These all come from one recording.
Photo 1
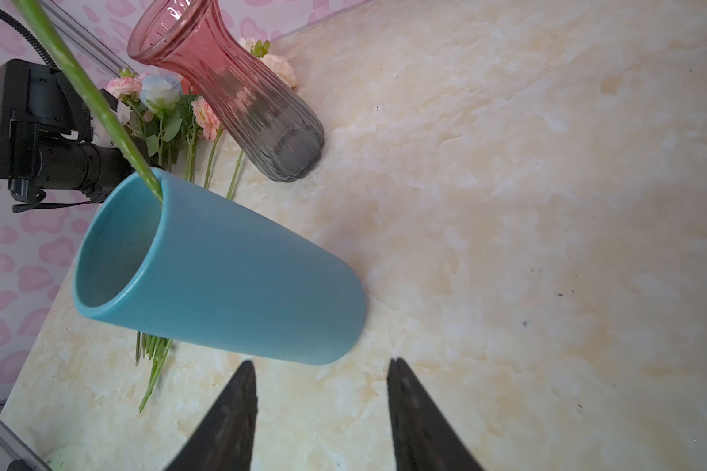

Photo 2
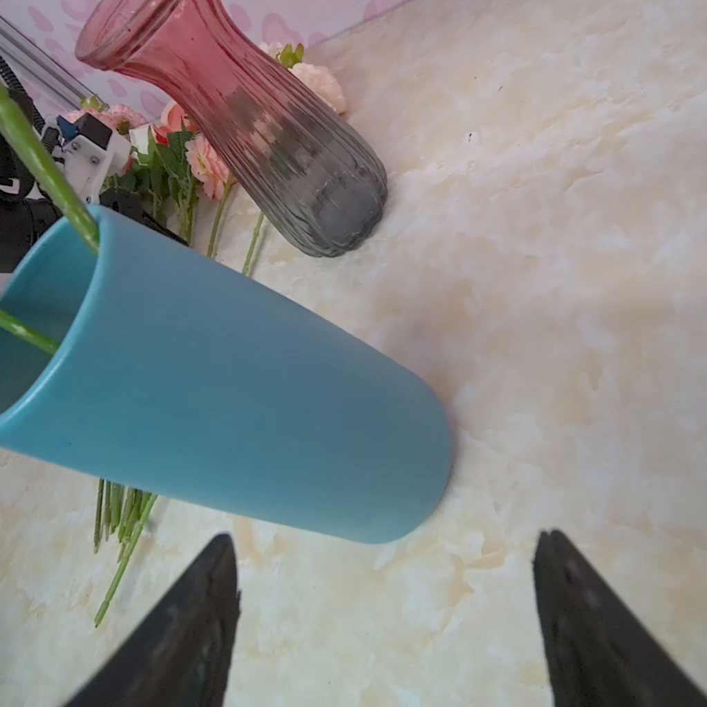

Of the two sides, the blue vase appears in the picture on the left.
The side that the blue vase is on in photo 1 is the left.
